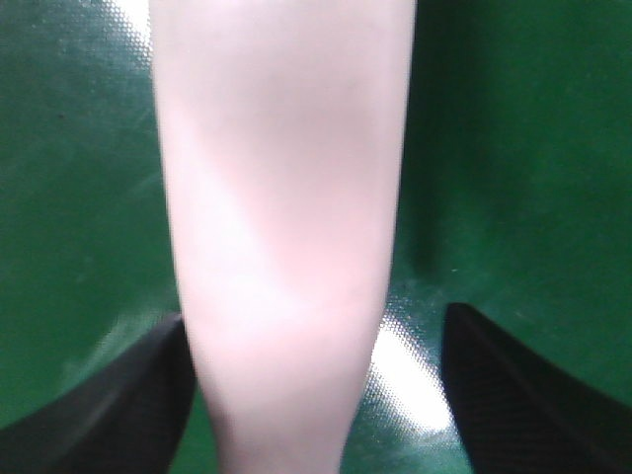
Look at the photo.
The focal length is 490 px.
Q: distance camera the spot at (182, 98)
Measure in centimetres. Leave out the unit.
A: 8
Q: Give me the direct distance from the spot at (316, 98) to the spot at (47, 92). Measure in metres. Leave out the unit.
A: 0.09
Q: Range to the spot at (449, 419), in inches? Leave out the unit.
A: 7
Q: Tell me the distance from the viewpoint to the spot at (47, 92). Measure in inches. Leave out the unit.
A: 5
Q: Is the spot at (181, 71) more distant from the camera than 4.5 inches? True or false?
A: false
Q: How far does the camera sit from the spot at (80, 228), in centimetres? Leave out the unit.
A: 15
